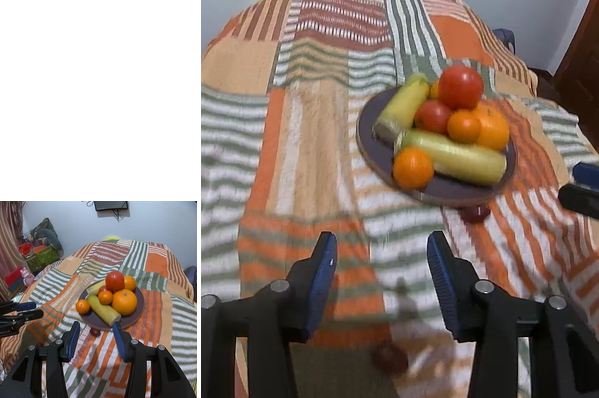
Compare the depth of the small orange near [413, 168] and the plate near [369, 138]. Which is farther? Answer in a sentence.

Given the small orange near [413, 168] and the plate near [369, 138], the farther one from the lens is the plate.

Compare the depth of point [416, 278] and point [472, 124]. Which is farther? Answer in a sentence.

Given point [416, 278] and point [472, 124], the farther one from the lens is point [472, 124].

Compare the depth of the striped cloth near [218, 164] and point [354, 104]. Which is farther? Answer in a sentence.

Given the striped cloth near [218, 164] and point [354, 104], the farther one from the lens is point [354, 104].

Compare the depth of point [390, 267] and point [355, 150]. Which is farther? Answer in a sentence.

Given point [390, 267] and point [355, 150], the farther one from the lens is point [355, 150].

